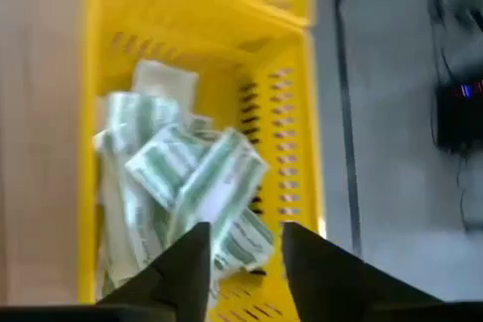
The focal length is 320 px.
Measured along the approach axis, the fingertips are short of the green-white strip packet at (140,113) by 4 cm.
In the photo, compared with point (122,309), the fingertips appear higher.
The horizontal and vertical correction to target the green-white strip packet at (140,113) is 4 cm left and 3 cm up.
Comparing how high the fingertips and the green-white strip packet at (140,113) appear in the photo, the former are lower.
